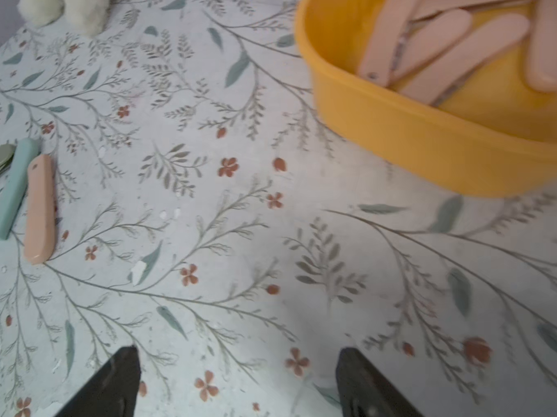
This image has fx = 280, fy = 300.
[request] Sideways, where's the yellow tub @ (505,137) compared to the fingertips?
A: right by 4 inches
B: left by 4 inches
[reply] A
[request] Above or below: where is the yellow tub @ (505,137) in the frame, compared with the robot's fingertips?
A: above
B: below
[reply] A
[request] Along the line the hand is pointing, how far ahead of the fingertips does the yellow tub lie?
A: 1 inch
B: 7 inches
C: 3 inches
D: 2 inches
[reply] D
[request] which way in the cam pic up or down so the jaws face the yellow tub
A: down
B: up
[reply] B
